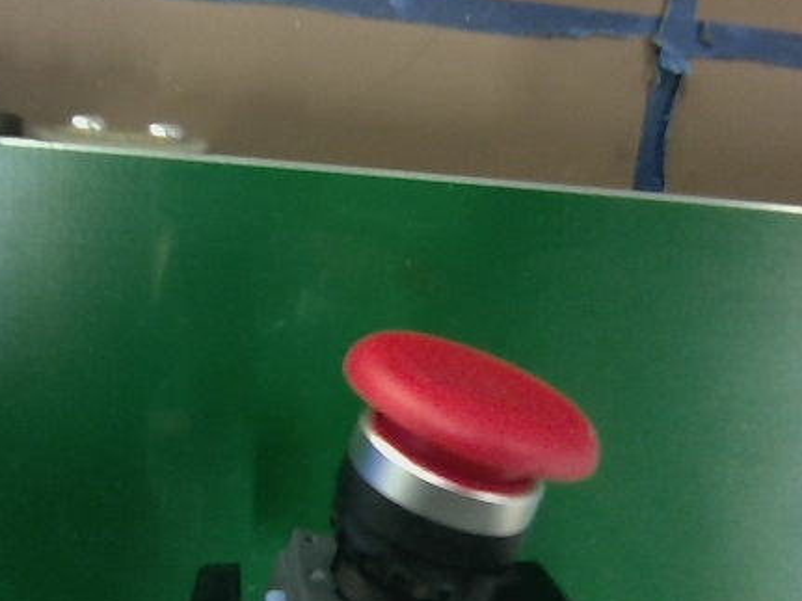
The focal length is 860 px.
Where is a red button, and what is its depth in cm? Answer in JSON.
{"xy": [473, 419], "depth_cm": 13.9}
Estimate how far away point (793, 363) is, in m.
0.19
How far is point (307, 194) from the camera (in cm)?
18.0
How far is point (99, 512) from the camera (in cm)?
18.5
